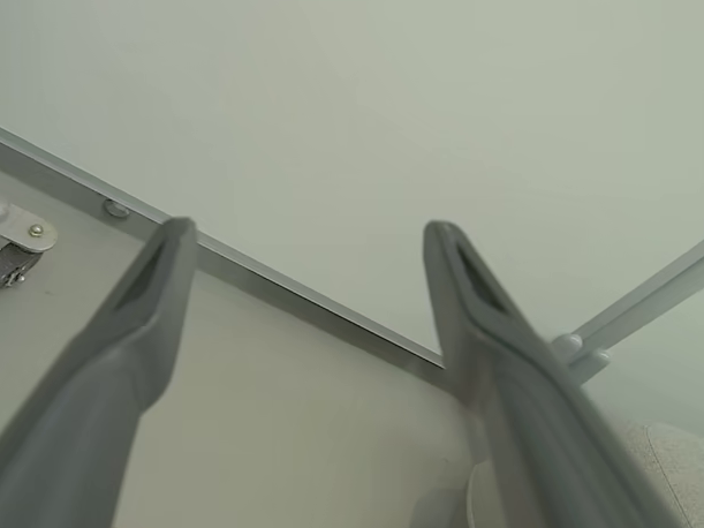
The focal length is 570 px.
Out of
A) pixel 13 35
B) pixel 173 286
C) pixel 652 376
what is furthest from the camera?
pixel 652 376

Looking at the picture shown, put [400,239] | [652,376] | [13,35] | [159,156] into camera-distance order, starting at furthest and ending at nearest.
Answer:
1. [652,376]
2. [400,239]
3. [159,156]
4. [13,35]

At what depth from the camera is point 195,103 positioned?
611mm

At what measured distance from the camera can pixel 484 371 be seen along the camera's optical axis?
0.084 metres

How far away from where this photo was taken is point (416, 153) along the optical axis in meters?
0.674

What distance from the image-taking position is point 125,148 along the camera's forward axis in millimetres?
644

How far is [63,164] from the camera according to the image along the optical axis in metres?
0.655

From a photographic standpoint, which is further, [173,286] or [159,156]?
[159,156]

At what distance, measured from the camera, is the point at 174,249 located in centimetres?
9.5

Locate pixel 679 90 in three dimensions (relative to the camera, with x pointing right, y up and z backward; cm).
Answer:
(36.6, 19.5, -64.1)

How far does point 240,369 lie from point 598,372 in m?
0.582

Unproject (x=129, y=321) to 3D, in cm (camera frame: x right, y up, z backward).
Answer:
(-3.2, -0.8, -8.0)

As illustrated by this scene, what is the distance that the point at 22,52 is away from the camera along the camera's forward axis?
21.86 inches

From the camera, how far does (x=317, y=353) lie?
86.6 cm

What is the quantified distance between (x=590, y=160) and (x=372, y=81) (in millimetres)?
288

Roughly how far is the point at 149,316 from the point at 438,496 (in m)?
0.840

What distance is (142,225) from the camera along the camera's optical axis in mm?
793

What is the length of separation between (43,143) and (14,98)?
0.206ft

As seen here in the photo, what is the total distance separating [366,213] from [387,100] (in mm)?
161

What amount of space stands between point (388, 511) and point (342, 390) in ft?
0.560

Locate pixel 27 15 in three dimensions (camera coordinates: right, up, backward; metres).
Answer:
(-0.340, 0.260, -0.530)

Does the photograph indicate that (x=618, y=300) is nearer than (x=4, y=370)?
No

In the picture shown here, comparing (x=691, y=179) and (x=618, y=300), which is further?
(x=618, y=300)
